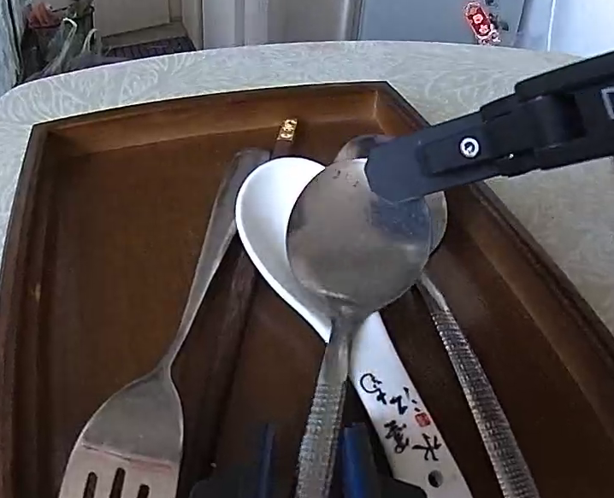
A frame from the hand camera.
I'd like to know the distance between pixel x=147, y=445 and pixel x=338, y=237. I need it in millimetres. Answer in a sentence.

The straight-line distance between pixel x=147, y=445 and pixel x=338, y=237 is 78 millimetres.

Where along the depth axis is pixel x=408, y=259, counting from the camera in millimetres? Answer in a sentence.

Pixel x=408, y=259 lies at roughly 152 millimetres from the camera.

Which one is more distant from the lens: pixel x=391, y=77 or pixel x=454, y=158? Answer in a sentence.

Between pixel x=391, y=77 and pixel x=454, y=158, the greater distance from the camera belongs to pixel x=391, y=77.

